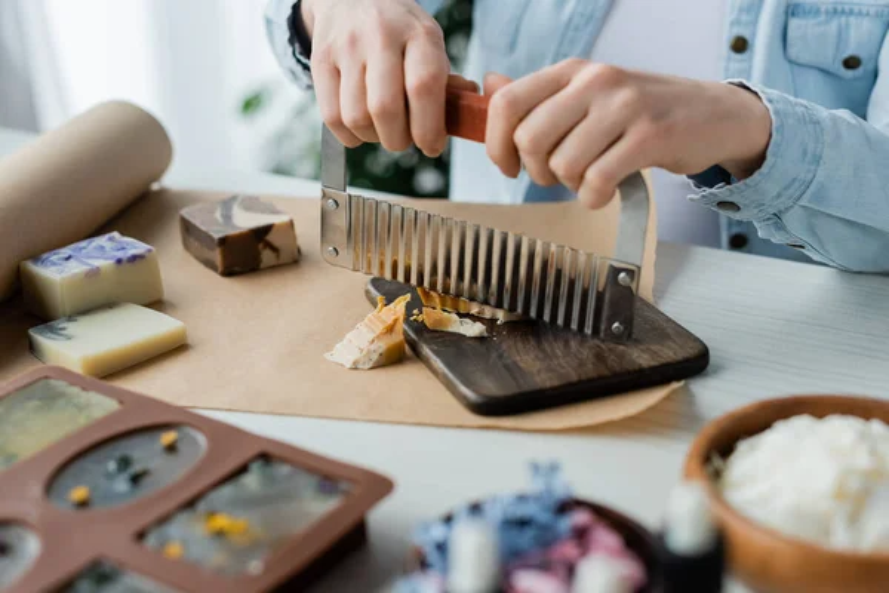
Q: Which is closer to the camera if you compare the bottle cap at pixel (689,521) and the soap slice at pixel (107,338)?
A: The bottle cap.
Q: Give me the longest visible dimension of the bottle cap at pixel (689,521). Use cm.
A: 2.7 centimetres.
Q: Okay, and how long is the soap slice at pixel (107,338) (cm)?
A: 8.2 centimetres.
